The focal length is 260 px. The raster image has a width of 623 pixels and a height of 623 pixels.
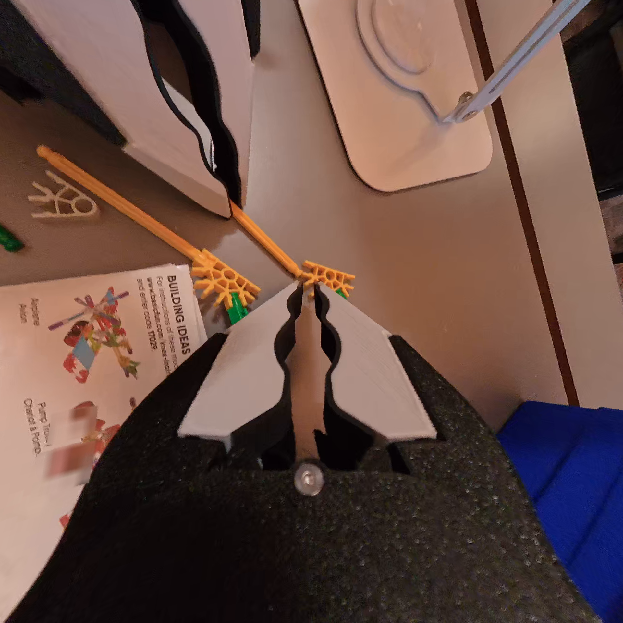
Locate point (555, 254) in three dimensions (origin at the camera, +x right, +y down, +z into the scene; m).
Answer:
(0.269, -0.063, 0.289)

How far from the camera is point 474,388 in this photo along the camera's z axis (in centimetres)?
22.6

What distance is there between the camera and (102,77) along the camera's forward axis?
0.073 meters

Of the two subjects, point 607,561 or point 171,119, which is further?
point 607,561

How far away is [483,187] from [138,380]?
311 millimetres

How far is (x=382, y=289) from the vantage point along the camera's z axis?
0.636ft

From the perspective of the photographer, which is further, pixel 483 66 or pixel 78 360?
pixel 483 66

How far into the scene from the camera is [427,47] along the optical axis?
21.0 centimetres

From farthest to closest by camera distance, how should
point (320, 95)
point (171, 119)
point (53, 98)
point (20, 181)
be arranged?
1. point (320, 95)
2. point (20, 181)
3. point (171, 119)
4. point (53, 98)

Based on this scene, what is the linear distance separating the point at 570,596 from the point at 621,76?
4.560 ft

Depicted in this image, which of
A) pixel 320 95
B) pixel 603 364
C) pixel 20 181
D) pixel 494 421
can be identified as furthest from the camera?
pixel 603 364

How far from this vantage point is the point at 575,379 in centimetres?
29.1

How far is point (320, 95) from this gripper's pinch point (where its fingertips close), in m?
0.139

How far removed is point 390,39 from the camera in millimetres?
195

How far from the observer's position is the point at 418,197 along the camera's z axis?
8.39 inches

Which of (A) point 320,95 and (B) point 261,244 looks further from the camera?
(A) point 320,95

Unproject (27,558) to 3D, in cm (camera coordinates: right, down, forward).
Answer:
(-10.8, 9.4, 10.0)

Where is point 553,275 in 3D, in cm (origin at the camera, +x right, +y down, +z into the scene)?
(26.4, -3.9, 28.5)

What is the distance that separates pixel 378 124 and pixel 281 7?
96 millimetres

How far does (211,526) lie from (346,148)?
21.1 cm

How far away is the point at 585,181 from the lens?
12.84 inches

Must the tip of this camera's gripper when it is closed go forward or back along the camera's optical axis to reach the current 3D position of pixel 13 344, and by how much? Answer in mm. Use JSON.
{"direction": "back", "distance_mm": 50}

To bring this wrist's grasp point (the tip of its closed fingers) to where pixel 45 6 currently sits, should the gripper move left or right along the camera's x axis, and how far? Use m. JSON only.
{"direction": "left", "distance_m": 0.061}

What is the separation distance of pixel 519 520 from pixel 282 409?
0.053 metres

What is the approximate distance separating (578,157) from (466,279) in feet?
0.874

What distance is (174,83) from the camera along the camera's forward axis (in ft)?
0.477

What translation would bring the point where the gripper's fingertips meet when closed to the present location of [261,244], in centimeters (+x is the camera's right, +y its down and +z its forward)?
(-3.1, -2.6, 0.7)
